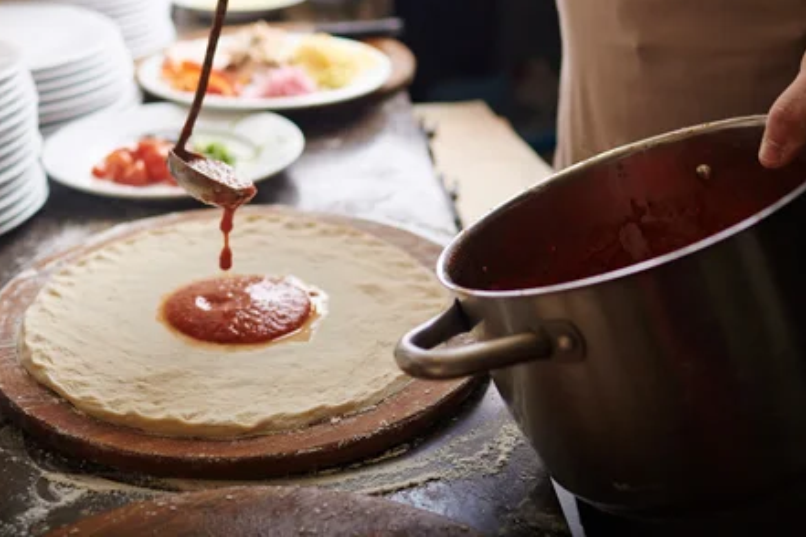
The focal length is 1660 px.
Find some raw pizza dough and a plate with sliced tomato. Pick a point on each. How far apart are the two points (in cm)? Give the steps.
Raw pizza dough: pixel (225, 380), depth ≈ 122.8 cm
Plate with sliced tomato: pixel (150, 141), depth ≈ 162.6 cm
Offset across the image ≈ 21.3 cm
Depth offset = 162.6 − 122.8 = 39.8 cm
Straight-line distance = √(offset across the image² + depth offset²) = √(21.3² + 39.8²) = 45.1 cm
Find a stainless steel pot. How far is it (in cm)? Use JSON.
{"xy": [669, 318], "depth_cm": 93.4}
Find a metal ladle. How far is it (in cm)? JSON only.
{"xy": [185, 159], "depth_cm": 133.0}
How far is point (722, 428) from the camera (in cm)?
94.4
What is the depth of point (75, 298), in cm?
134.5
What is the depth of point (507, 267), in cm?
110.5
